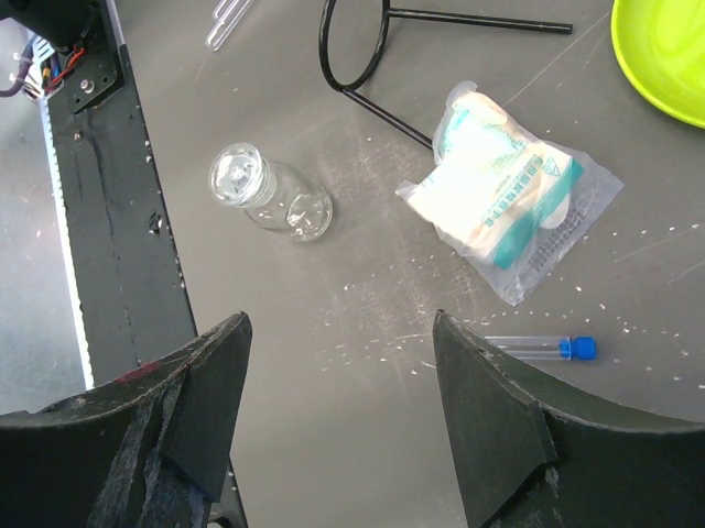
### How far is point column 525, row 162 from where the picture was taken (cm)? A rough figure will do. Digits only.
24

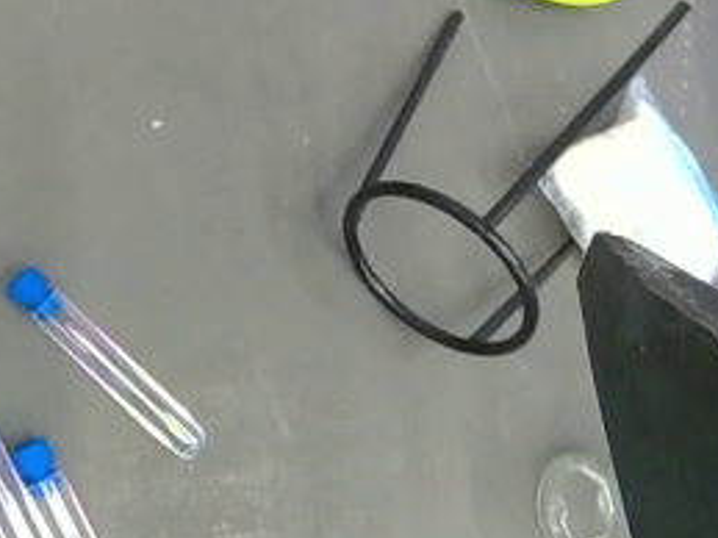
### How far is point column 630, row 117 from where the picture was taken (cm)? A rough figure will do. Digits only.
50

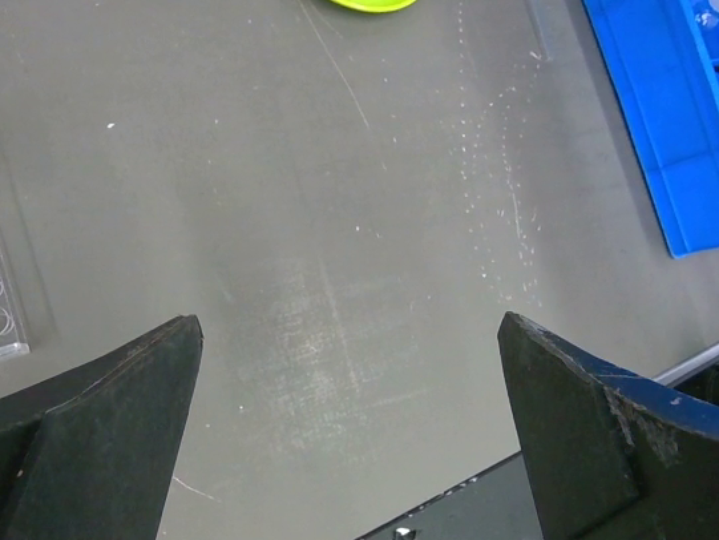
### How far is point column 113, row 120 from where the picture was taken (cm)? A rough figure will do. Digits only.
30

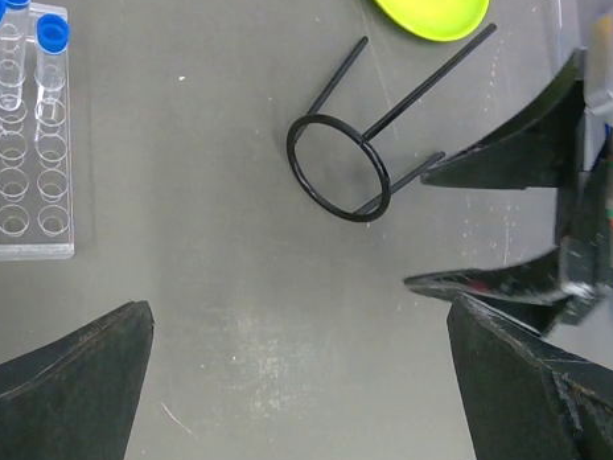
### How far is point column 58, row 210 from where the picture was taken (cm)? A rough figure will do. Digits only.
27

